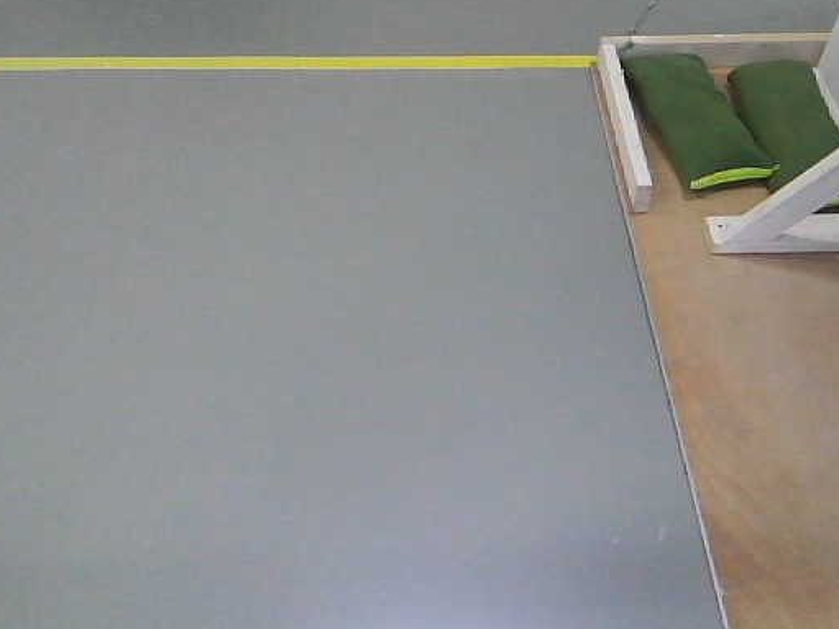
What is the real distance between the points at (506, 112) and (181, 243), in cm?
83.1
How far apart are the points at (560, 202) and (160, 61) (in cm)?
118.7
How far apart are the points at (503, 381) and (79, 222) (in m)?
1.01
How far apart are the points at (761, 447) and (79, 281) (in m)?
1.37
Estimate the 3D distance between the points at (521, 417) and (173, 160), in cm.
108.1
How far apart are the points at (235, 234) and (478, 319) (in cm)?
56.9
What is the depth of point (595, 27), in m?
2.18
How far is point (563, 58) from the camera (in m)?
2.17
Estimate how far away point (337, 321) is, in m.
1.59
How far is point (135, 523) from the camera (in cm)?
135.2
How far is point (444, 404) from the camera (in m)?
1.47
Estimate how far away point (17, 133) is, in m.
2.04
